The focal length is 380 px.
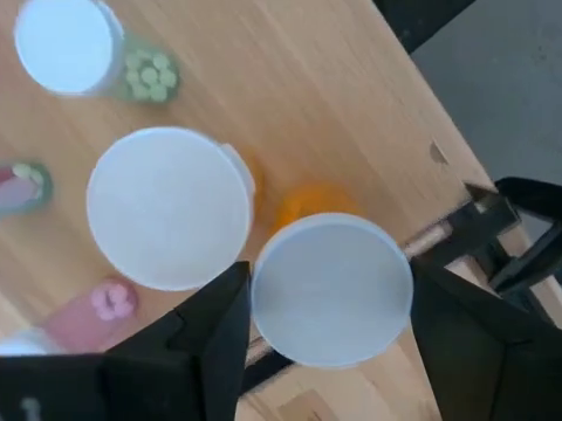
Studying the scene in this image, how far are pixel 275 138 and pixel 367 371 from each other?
22.3cm

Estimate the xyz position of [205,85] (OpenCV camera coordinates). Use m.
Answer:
(-0.059, -0.098, 0.299)

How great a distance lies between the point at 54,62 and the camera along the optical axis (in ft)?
0.332

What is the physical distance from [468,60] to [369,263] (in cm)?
115.4

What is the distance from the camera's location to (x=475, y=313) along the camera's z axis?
7.0 centimetres

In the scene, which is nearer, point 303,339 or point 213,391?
point 213,391

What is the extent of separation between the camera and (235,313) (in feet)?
0.279

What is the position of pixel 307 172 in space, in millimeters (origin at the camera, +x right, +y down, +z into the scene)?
(22, -31, 309)

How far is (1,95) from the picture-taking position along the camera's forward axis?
31.0 centimetres

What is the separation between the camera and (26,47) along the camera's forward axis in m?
0.100

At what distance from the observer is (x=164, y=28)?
0.293 m

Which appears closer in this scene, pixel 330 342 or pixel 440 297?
pixel 440 297

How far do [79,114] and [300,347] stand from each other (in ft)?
0.953

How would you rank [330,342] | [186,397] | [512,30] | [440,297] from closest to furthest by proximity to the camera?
1. [186,397]
2. [440,297]
3. [330,342]
4. [512,30]

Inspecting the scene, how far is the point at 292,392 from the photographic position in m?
0.350

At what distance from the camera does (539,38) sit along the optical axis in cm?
101.9

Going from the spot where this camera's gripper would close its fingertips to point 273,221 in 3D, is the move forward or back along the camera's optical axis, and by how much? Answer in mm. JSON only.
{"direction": "forward", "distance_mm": 209}

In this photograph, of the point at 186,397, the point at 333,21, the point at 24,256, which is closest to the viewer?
the point at 186,397

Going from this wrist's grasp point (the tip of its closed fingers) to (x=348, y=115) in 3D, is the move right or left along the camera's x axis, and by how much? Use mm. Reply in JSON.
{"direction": "right", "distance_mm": 40}

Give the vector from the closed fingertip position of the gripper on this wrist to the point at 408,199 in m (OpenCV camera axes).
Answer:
(0.091, -0.028, 0.199)

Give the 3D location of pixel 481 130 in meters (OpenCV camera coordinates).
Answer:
(0.582, -0.232, 1.082)

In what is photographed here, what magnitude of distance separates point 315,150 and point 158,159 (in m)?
0.219

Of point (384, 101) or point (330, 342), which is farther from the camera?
point (384, 101)

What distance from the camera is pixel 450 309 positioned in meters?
0.077

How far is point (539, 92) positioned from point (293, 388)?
1.118 meters

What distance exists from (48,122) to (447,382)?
1.121ft

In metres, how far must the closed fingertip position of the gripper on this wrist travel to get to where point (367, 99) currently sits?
0.221
